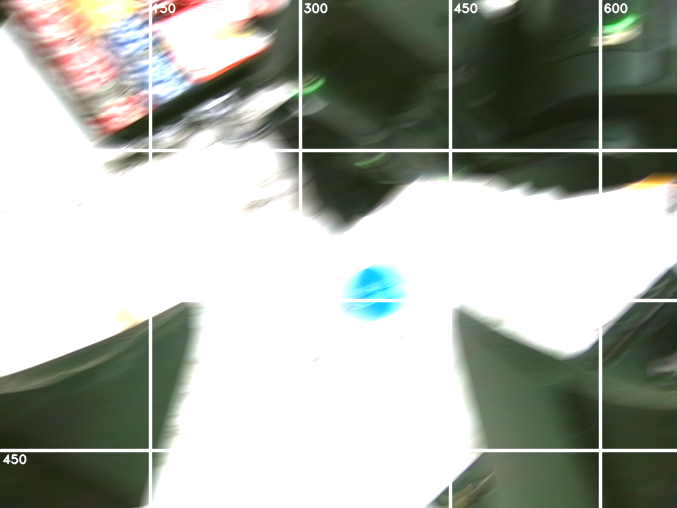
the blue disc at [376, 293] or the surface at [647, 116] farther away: blue disc at [376, 293]
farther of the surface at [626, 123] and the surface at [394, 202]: surface at [394, 202]
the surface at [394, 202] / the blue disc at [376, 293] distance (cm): 9.2
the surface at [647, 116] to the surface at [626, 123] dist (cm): 0.6
